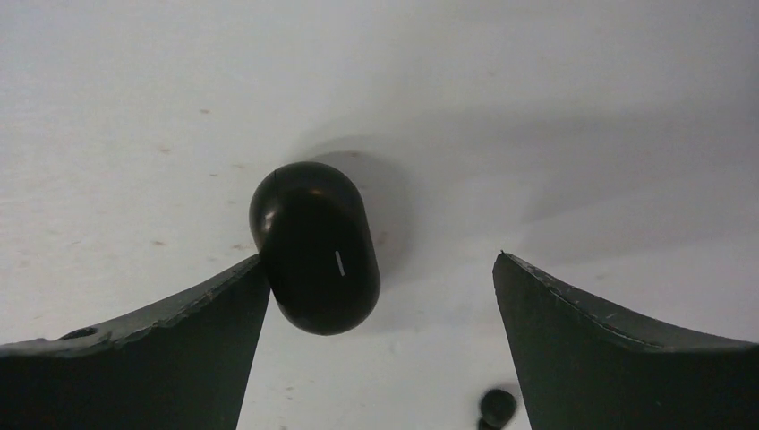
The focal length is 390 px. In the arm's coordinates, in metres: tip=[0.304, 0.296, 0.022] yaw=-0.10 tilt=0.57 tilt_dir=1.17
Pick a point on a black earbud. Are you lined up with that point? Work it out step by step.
Black earbud: pixel (309, 226)
Where the gripper would land: (381, 260)
Error right in the image ≈ -0.026 m
Error up in the image ≈ 0.020 m
Image right, in the arm's axes = (cos(yaw), sin(yaw)) = (cos(-0.10), sin(-0.10)) = (0.995, -0.100)
Image up, in the arm's axes = (-sin(yaw), cos(yaw)) = (0.100, 0.995)
Move = error right · image right + error up · image up = -0.026 · (0.995, -0.100) + 0.020 · (0.100, 0.995) = (-0.024, 0.022) m
Goal = tip + move = (0.304, 0.296) + (-0.024, 0.022) = (0.280, 0.318) m
Length of the move = √((-0.024)² + 0.022²) = 0.033 m
Lined up (within 0.02 m)? 0.033 ≥ 0.02, so no
